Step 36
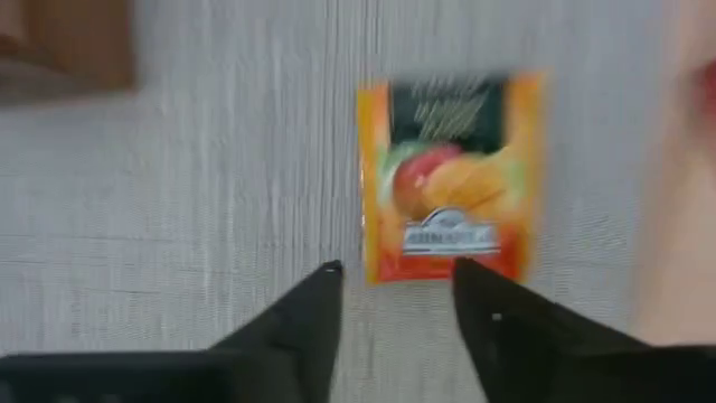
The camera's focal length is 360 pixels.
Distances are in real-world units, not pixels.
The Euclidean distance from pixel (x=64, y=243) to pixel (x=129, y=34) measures 97 mm.
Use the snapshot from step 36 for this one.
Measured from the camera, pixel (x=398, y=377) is 144 mm away.
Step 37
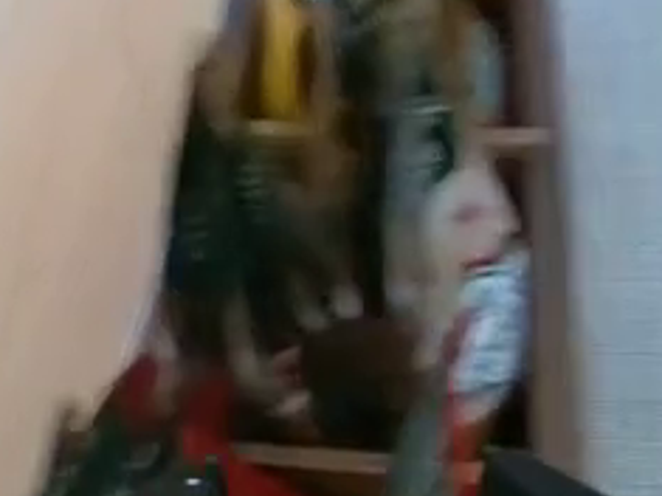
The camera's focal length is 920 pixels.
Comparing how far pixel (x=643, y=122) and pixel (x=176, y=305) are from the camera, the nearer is pixel (x=176, y=305).
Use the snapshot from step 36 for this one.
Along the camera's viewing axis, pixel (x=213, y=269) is 152 mm out.
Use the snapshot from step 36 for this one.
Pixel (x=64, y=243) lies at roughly 162 mm from the camera.
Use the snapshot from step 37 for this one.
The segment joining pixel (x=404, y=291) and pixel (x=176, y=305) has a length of 37 mm.
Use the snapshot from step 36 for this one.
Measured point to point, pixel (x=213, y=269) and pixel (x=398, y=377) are 88 mm apart.
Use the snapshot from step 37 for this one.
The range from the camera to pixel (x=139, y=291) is 231 mm.
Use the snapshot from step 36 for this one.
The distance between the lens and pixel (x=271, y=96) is 143 mm.
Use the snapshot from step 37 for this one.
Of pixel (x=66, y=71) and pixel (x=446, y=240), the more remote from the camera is pixel (x=66, y=71).
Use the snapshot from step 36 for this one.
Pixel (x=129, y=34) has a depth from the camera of 149 mm.
